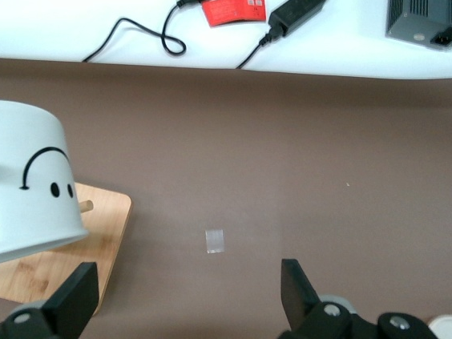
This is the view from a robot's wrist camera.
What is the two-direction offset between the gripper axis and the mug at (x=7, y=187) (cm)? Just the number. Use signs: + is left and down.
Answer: +9.8, -4.2
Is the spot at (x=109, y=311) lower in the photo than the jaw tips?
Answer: yes
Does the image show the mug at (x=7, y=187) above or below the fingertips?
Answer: above
